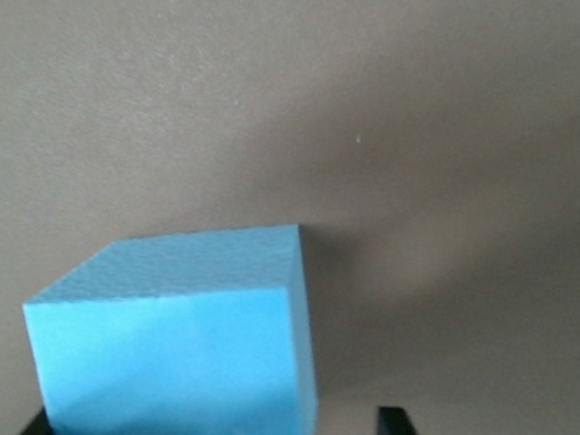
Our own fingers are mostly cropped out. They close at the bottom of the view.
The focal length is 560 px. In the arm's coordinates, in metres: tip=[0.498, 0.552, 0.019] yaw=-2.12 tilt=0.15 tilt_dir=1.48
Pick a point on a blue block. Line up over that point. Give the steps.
Blue block: at (171, 342)
Spot straight below the gripper: (229, 421)
Offset right in the picture ≈ -0.003 m
Offset up in the picture ≈ 0.043 m
Picture right, in the arm's axes = (cos(yaw), sin(yaw)) = (cos(-2.12), sin(-2.12)) = (-0.522, -0.853)
Picture up, in the arm's axes = (-sin(yaw), cos(yaw)) = (0.853, -0.522)
Move = offset right * picture right + offset up * picture up = -0.003 * (-0.522, -0.853) + 0.043 * (0.853, -0.522) = (0.038, -0.020) m
Goal = tip + move = (0.498, 0.552) + (0.038, -0.020) = (0.536, 0.532) m
Length of the move = sqrt(0.038^2 + (-0.020)^2) = 0.043 m
Already lined up (within 0.02 m)? 0.043 >= 0.02, so no
